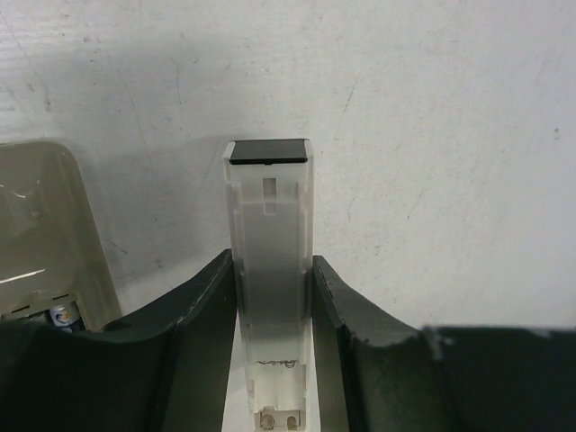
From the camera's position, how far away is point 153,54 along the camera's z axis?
144 mm

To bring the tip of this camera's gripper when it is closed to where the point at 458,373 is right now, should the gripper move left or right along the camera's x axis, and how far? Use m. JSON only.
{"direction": "right", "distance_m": 0.020}

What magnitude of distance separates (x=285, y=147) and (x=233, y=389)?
6.42 inches

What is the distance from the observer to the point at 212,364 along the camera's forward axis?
99 millimetres

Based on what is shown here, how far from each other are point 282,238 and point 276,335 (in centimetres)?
4.6

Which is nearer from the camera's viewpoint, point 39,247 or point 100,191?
point 39,247

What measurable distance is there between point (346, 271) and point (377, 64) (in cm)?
13.0

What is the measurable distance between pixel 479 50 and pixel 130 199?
0.25 metres

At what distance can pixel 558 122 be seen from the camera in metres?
0.33

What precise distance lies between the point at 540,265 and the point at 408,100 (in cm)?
30.7

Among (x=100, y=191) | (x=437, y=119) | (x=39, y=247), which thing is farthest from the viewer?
(x=437, y=119)

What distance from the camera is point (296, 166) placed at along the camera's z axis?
0.362 feet

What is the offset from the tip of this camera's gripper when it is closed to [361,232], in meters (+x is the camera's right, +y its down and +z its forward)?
(0.055, -0.009, 0.086)

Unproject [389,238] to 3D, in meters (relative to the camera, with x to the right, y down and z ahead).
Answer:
(0.073, 0.013, 0.252)

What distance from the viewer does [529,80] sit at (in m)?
0.29

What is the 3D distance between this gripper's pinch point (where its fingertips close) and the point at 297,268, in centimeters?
2.3

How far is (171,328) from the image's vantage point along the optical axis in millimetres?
71

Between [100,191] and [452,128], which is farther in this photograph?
[452,128]

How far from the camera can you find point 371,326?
7.6 centimetres

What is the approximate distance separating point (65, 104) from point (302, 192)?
0.321ft

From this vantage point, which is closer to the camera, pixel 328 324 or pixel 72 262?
pixel 328 324

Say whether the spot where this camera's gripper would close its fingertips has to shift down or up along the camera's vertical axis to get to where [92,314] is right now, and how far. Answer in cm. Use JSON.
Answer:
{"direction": "down", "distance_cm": 2.1}

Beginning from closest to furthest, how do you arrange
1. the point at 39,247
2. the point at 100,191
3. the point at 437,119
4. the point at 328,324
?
the point at 328,324
the point at 39,247
the point at 100,191
the point at 437,119

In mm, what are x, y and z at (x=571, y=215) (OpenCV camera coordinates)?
(333, -5, 409)

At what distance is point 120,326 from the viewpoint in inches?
2.85

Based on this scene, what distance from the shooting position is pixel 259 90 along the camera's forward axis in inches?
6.76

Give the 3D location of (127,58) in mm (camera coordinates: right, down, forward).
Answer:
(-63, -64, 139)
